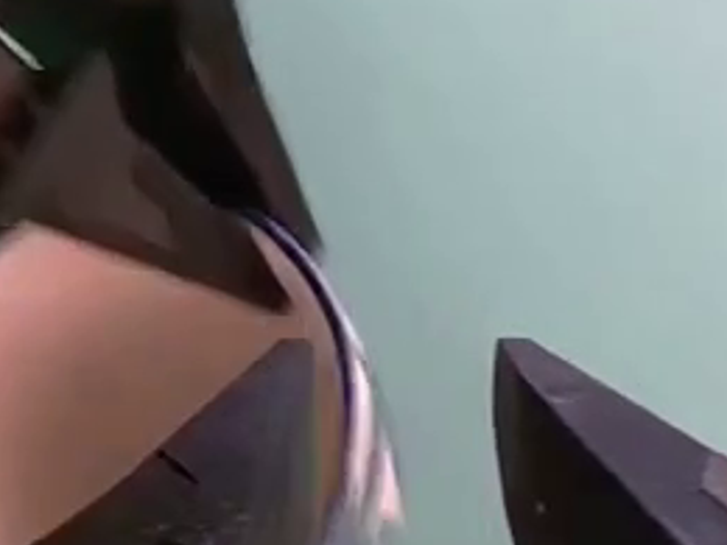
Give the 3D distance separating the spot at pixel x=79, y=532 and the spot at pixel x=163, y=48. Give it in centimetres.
About 9.0 cm apart.
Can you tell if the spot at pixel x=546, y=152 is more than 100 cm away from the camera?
no
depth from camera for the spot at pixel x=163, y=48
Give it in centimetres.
13.6 cm, roughly.
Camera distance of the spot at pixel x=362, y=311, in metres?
Estimated at 0.386 m.
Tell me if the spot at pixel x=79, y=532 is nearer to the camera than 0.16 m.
yes
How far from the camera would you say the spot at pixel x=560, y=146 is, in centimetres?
About 41.7 cm.
